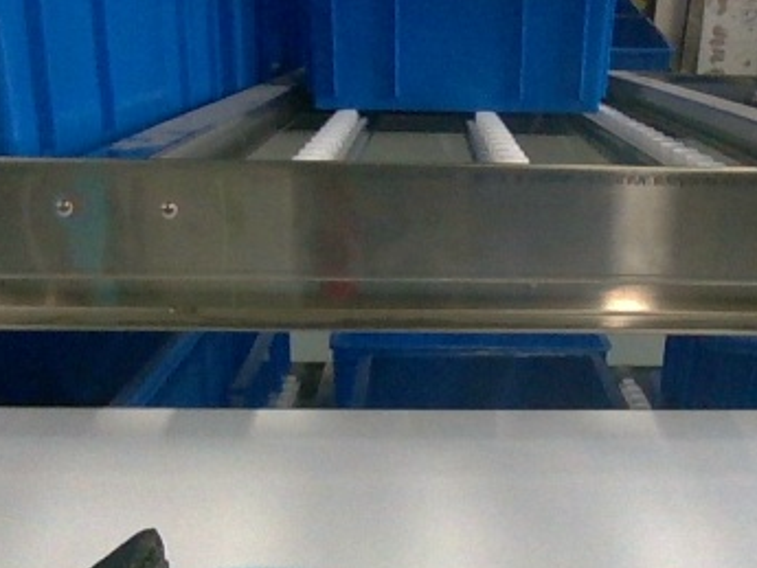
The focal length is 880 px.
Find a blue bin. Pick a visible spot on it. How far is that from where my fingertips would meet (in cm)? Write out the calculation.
Where the fingertips would meet: pixel (535, 565), depth ≈ 10.1 cm
Blue bin: pixel (402, 40), depth ≈ 93.6 cm
Ahead = object depth - fingertip depth = 93.6 - 10.1 = 83.5 cm
Right of the fingertips ≈ -6.8 cm
Down from the fingertips ≈ -37.2 cm
Straight-line distance = sqrt(ahead^2 + right^2 + down^2) = sqrt(83.5^2 + (-6.8)^2 + (-37.2)^2) = 91.7 cm
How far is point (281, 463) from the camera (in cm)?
54.1
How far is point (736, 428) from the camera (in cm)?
59.3
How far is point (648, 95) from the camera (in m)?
1.076
